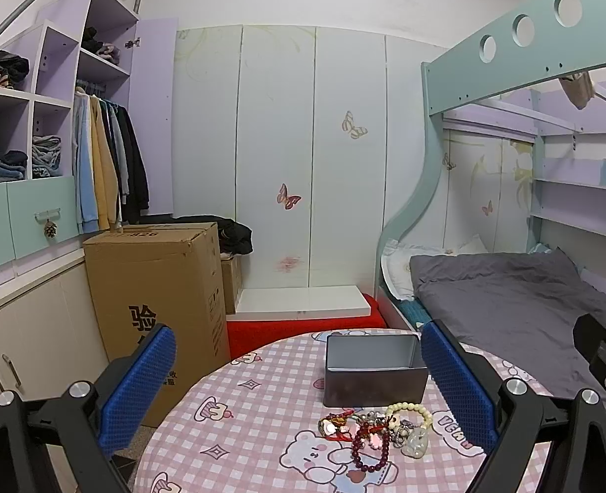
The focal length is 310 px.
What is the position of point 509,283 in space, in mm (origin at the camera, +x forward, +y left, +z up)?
(1221, -985, -184)

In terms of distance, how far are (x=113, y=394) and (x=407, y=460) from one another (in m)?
0.343

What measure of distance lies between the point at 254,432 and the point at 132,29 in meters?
1.885

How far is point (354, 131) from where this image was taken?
1.504 m

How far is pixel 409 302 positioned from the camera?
1.333m

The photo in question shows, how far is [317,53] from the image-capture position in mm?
1392

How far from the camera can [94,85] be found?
1.149m

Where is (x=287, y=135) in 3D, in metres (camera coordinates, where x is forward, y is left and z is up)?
(1.489, 0.076, 0.564)

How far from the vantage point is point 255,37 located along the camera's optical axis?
1.348 m

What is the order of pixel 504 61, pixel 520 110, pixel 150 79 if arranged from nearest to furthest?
pixel 504 61 → pixel 520 110 → pixel 150 79

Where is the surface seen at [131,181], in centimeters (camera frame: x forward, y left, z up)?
(125.6, 80.5, 29.8)

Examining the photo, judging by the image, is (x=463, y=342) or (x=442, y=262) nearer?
(x=463, y=342)

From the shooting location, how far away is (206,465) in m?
0.269

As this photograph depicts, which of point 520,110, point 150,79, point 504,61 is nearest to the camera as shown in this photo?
point 504,61

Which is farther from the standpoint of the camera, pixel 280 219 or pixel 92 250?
pixel 280 219

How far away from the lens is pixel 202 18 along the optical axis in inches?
50.83

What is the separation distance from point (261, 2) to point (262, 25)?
0.555 feet

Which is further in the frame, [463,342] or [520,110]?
[520,110]

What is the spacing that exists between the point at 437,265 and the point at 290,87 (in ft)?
3.799

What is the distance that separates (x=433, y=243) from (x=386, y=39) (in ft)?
3.934

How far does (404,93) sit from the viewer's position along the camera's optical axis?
4.801ft

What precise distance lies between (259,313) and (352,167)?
86.6 cm

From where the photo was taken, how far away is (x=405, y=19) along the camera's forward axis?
53.40 inches
